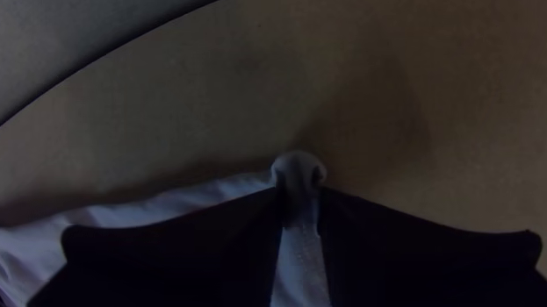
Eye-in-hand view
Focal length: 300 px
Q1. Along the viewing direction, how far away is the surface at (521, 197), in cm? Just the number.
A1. 9.9

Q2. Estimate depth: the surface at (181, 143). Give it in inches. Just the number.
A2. 5.0

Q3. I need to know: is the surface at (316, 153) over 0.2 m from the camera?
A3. No

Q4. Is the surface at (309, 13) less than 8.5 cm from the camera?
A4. No

